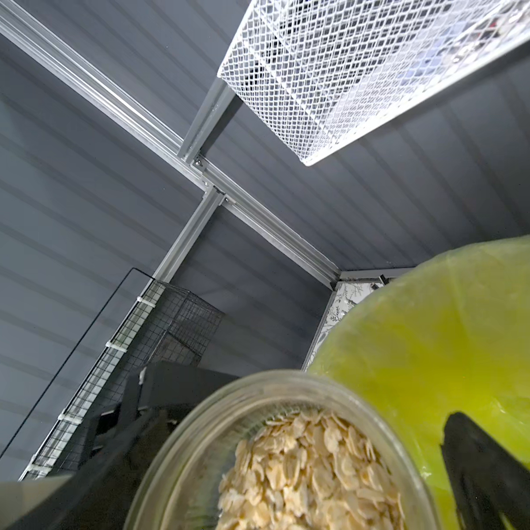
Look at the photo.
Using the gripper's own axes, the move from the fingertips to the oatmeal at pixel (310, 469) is 0.0 cm to the right, 1.2 cm down and 0.4 cm back.
